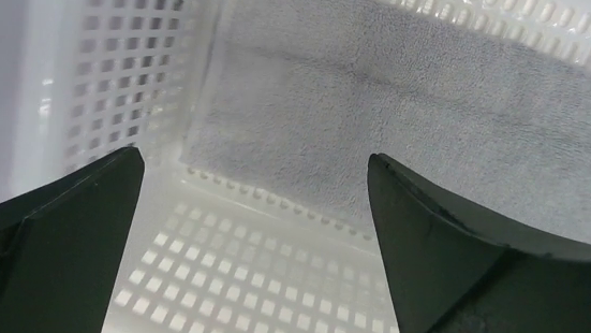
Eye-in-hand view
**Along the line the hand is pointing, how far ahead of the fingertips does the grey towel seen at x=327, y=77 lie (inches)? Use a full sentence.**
Projected onto the approach axis, the distance from the fingertips to the grey towel seen at x=327, y=77 comes to 3.7 inches.

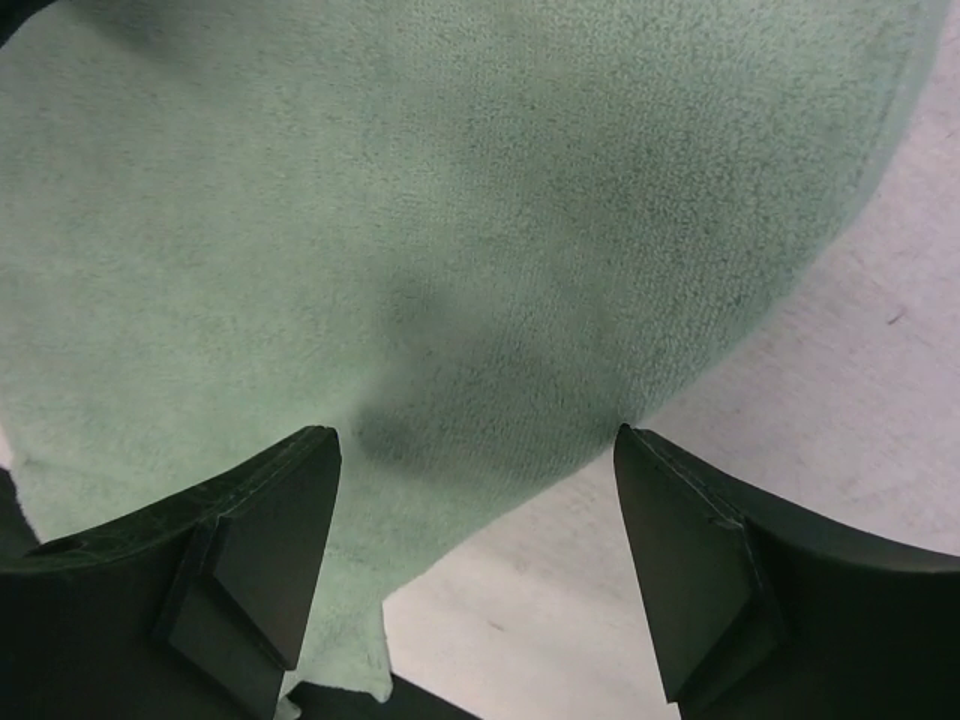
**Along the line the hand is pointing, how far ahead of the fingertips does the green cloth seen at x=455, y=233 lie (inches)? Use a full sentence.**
Projected onto the approach axis, the distance from the fingertips to the green cloth seen at x=455, y=233 comes to 1.6 inches.

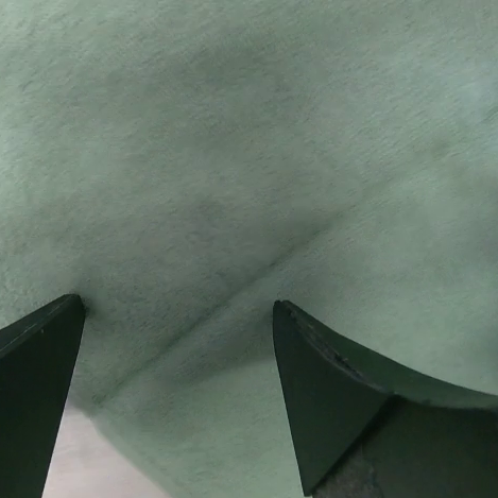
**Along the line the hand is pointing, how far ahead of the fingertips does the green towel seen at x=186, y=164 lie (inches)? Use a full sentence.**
Projected onto the approach axis, the distance from the fingertips to the green towel seen at x=186, y=164 comes to 1.2 inches.

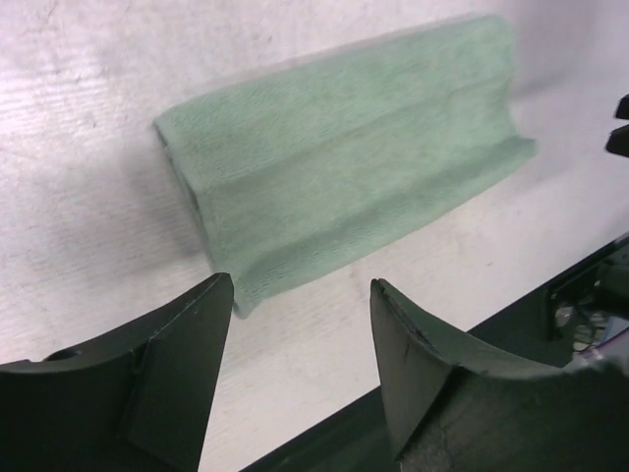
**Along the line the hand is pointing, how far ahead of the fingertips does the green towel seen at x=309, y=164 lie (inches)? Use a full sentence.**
Projected onto the approach axis, the distance from the fingertips to the green towel seen at x=309, y=164 comes to 4.5 inches.

